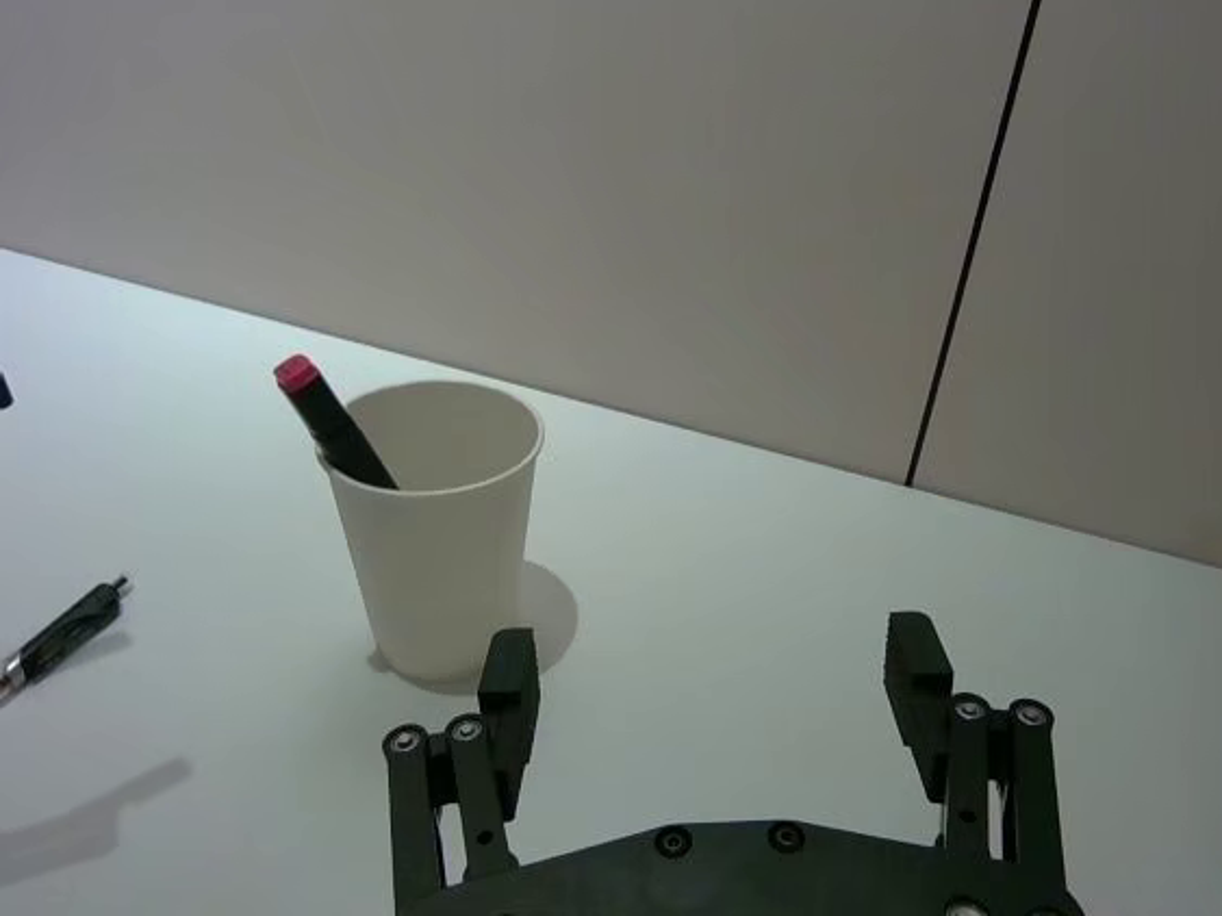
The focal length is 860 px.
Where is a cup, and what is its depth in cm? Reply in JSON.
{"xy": [433, 548], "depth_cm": 33.0}
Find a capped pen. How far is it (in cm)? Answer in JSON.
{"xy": [326, 422], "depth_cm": 31.2}
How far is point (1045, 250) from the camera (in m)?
0.458
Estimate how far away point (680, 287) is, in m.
0.539
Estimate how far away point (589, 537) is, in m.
0.481
